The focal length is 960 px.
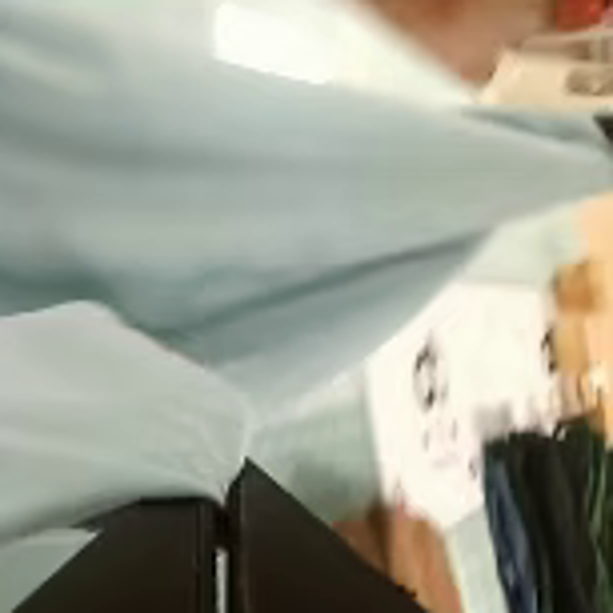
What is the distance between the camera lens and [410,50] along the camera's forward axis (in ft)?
4.149

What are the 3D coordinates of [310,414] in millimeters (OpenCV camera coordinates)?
(3, 95, 840)

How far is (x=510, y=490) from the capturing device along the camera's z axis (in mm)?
1222

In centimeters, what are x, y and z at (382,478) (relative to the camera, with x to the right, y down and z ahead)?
(7.4, 16.7, 93.5)

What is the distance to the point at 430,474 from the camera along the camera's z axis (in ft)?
3.422

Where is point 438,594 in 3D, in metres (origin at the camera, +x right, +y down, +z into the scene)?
(0.120, 0.263, 0.878)

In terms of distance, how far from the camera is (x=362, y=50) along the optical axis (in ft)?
3.662

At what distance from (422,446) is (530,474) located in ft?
0.962

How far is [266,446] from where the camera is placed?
2.509 ft

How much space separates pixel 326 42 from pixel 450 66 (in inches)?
16.44

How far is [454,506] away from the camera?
1089mm

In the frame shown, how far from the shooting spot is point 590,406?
5.230 feet

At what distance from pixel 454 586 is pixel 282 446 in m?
0.268

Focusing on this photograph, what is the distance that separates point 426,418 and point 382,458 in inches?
5.42

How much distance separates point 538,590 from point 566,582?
36mm

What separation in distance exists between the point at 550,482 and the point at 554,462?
29 mm

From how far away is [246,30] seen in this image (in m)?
0.872

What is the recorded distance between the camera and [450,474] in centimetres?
109.5
